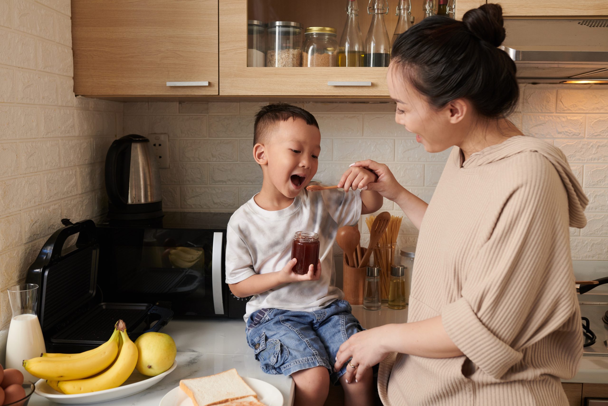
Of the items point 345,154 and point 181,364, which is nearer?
point 181,364

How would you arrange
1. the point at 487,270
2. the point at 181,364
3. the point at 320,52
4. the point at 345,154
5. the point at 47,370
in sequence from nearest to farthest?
the point at 487,270 < the point at 47,370 < the point at 181,364 < the point at 320,52 < the point at 345,154

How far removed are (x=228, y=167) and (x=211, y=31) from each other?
0.58m

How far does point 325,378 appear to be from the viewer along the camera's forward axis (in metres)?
1.20

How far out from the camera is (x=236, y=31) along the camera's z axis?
1.54 metres

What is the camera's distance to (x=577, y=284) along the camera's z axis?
1722 mm

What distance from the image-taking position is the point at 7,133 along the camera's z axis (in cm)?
127

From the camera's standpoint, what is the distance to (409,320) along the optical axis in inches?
41.9

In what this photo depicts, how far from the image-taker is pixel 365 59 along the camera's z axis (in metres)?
1.58

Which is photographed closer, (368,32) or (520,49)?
(520,49)

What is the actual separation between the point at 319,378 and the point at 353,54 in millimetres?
994

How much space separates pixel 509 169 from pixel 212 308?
1049mm

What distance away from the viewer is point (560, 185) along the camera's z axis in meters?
0.84

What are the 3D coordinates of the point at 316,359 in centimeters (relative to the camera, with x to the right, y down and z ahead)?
(3, 38, 119)

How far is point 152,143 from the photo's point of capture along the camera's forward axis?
1.97 m

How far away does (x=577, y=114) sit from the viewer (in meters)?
1.86

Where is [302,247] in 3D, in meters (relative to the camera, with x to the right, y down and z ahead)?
(0.00, 0.11, 1.22)

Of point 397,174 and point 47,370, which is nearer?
point 47,370

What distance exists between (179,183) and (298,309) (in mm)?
885

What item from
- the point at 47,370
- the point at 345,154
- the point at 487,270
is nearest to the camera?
the point at 487,270

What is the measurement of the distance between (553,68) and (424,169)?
2.03 feet

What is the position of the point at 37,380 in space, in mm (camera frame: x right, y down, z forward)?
(-649, 433, 1194)

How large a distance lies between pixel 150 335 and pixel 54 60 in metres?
0.89
